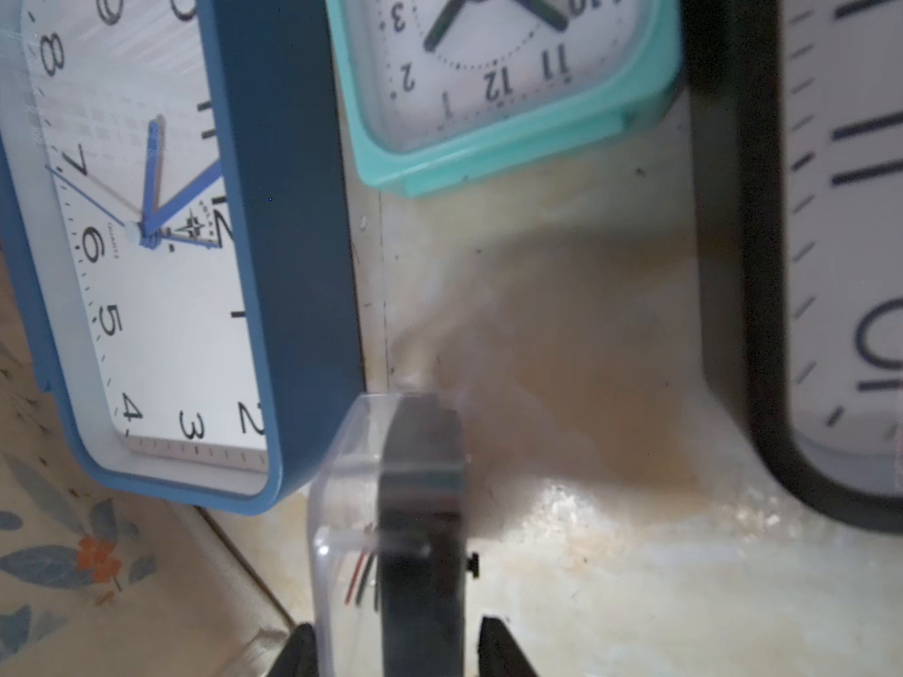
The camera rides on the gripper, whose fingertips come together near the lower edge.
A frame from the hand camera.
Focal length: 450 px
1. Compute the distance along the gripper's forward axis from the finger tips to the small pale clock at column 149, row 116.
76 millimetres or so.
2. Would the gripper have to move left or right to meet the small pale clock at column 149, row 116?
Hmm, left.
